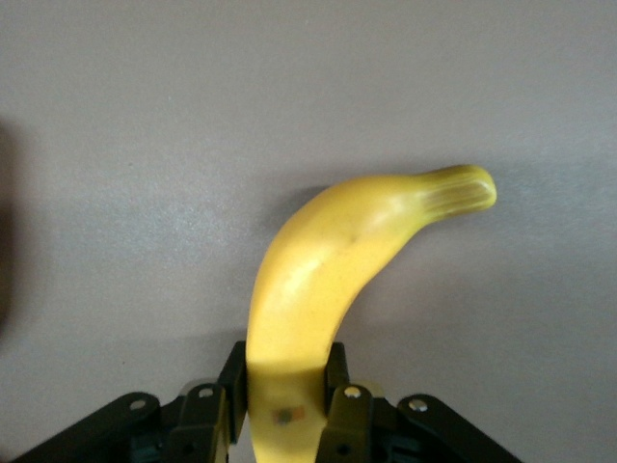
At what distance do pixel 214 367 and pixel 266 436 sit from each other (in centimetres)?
5.2

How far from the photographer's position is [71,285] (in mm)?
177

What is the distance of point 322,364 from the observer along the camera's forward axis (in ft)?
0.45

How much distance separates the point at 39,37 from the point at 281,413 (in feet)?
0.64

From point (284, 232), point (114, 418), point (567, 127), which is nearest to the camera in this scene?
point (114, 418)

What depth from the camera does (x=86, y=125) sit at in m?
0.17

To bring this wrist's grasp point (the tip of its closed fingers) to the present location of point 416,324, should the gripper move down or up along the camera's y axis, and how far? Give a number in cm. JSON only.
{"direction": "up", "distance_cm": 2.1}

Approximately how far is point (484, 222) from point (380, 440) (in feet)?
0.35

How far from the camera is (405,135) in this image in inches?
6.57

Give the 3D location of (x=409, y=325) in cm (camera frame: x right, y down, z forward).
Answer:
(4.5, 4.2, 17.3)

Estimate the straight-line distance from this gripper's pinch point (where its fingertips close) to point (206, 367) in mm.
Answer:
42

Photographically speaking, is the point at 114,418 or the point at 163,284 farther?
the point at 163,284

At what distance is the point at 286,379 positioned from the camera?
133mm

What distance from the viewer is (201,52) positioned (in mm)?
168

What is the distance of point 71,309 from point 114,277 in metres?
0.03

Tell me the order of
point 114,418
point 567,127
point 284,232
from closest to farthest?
point 114,418
point 284,232
point 567,127

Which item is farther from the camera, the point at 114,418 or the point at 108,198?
the point at 108,198

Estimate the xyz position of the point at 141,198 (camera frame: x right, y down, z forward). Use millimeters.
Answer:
(-79, -17, 173)

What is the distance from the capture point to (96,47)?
6.68 inches

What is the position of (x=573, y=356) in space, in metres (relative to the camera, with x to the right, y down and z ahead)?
(0.121, 0.056, 0.171)

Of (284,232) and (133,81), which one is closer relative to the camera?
(284,232)

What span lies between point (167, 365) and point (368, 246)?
0.12 metres

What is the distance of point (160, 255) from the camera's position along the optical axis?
0.17 m

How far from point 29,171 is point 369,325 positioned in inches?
6.91

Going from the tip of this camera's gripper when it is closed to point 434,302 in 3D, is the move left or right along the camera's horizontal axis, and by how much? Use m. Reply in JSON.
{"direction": "right", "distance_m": 0.067}

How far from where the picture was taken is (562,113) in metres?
0.16

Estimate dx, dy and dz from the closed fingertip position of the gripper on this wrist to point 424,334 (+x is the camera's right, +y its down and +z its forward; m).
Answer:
(0.063, -0.017, 0.009)
